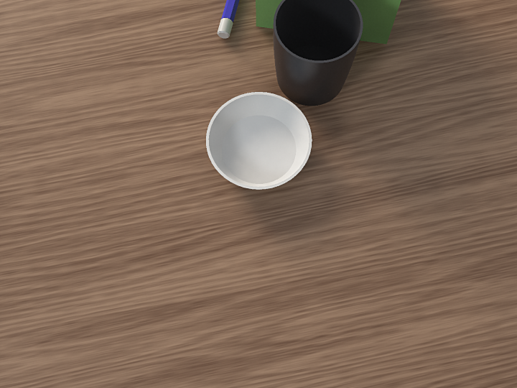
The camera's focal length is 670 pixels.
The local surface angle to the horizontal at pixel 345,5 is 89 deg.
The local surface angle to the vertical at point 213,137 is 24 deg.
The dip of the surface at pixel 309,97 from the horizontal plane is 85 deg.
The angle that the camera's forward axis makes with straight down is 19 deg.
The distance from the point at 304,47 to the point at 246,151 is 3.8 inches.
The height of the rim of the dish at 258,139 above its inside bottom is 0.7 inches.
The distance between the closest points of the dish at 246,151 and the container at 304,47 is 0.4 inches.
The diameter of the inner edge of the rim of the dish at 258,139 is 2.7 inches.
